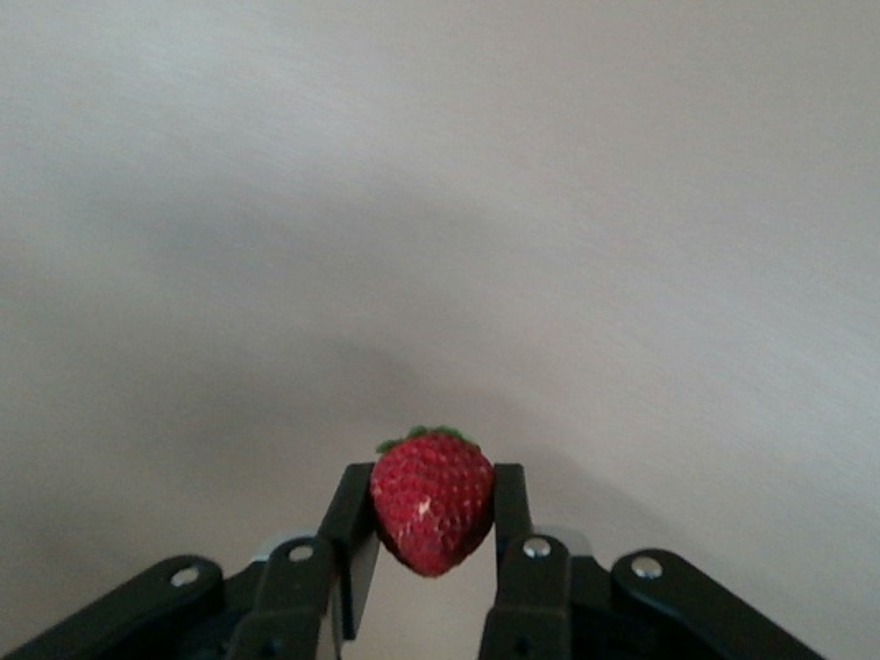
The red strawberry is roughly 26 mm across.
